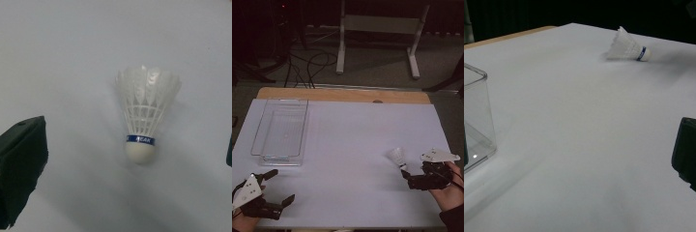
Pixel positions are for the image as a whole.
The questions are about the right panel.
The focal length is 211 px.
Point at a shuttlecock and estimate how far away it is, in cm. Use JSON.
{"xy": [628, 48], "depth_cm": 40.6}
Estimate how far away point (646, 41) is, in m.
0.528
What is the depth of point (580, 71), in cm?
36.7
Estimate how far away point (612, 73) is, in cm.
36.2
